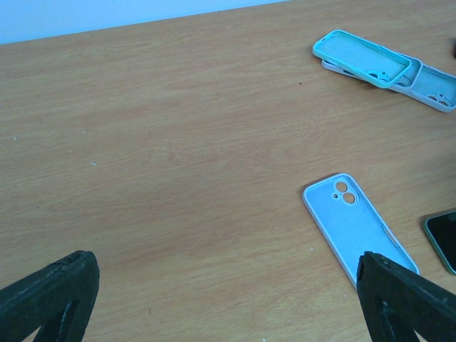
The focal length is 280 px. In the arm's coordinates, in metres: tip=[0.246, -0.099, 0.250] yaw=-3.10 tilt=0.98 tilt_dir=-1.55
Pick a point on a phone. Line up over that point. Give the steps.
Phone: pixel (439, 227)
Where the gripper would land: (220, 310)
Gap right in the image ≈ 0.273 m
Gap up in the image ≈ 0.095 m
Image right, in the arm's axes = (cos(yaw), sin(yaw)) = (cos(-3.10), sin(-3.10)) = (-0.999, -0.042)
Image up, in the arm's axes = (-sin(yaw), cos(yaw)) = (0.042, -0.999)
Move = gap right · image right + gap up · image up = 0.273 · (-0.999, -0.042) + 0.095 · (0.042, -0.999) = (-0.269, -0.106) m
Target = tip + move = (0.246, -0.099) + (-0.269, -0.106) = (-0.023, -0.205) m
Distance to move = √((-0.269)² + (-0.106)²) = 0.289 m
Already lined up (within 0.02 m)? 0.289 ≥ 0.02, so no
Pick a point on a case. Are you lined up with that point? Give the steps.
Case: pixel (353, 228)
Where the gripper would land: (220, 310)
Gap right in the image ≈ 0.166 m
Gap up in the image ≈ 0.093 m
Image right, in the arm's axes = (cos(yaw), sin(yaw)) = (cos(-3.10), sin(-3.10)) = (-0.999, -0.042)
Image up, in the arm's axes = (-sin(yaw), cos(yaw)) = (0.042, -0.999)
Move = gap right · image right + gap up · image up = 0.166 · (-0.999, -0.042) + 0.093 · (0.042, -0.999) = (-0.162, -0.100) m
Target = tip + move = (0.246, -0.099) + (-0.162, -0.100) = (0.084, -0.199) m
Distance to move = √((-0.162)² + (-0.100)²) = 0.190 m
Lined up (within 0.02 m)? 0.190 ≥ 0.02, so no
